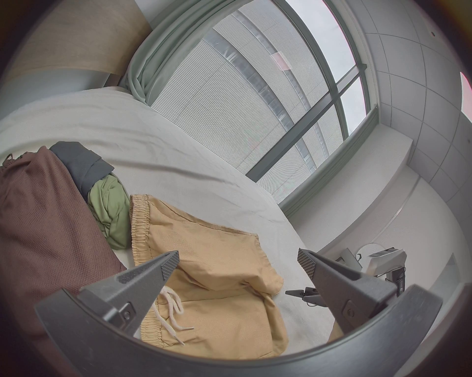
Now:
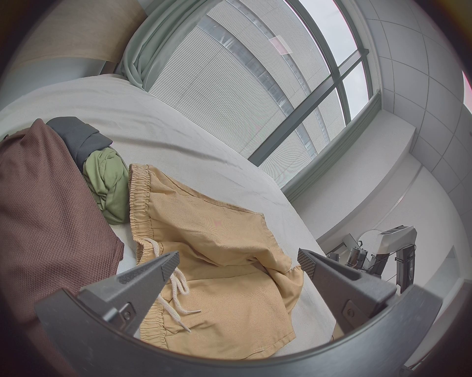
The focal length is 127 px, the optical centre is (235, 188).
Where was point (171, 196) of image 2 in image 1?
[169, 228]
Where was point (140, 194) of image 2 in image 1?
[140, 226]
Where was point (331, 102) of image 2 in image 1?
[330, 117]
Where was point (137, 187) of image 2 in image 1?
[138, 219]
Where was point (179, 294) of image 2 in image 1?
[175, 313]
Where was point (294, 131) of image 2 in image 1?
[294, 146]
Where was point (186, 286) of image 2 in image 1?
[181, 307]
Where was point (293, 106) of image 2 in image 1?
[293, 121]
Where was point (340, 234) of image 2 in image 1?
[338, 248]
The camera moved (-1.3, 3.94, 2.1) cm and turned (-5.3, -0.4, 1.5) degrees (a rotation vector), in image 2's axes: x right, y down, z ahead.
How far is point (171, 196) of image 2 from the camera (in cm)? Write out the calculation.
Match in image 1: (169, 228)
Lens distortion: too large to triangulate
Estimated depth ~ 17.6 cm
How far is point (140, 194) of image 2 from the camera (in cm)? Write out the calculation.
Match in image 1: (140, 226)
Lens distortion: too large to triangulate
Estimated depth ~ 15.1 cm
